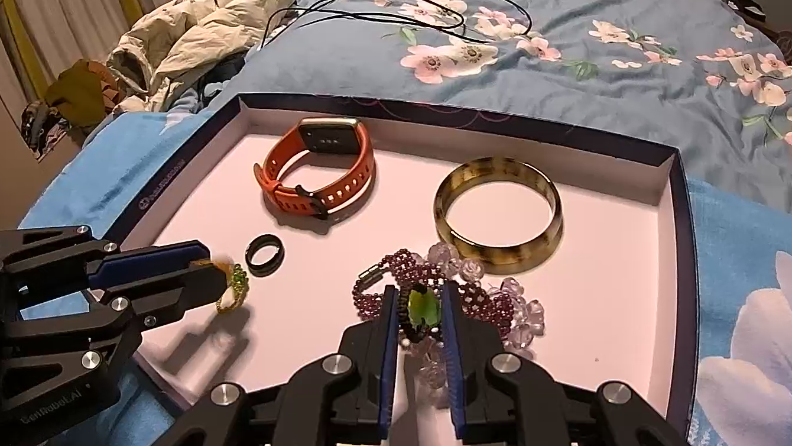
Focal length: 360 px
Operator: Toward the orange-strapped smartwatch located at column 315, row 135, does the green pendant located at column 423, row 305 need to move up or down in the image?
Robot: Up.
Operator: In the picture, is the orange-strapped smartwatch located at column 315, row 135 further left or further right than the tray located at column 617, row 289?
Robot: Left.
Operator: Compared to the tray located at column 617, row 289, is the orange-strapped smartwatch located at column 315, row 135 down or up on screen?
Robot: Up.
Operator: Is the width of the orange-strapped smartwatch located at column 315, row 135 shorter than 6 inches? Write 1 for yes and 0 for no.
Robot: 1
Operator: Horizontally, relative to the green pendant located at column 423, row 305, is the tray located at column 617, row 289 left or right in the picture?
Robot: Right.
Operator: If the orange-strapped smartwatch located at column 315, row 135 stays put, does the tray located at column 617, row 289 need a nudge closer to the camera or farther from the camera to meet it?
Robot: Farther.
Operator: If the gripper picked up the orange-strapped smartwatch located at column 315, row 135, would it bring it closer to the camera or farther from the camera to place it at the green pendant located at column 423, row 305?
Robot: Closer.
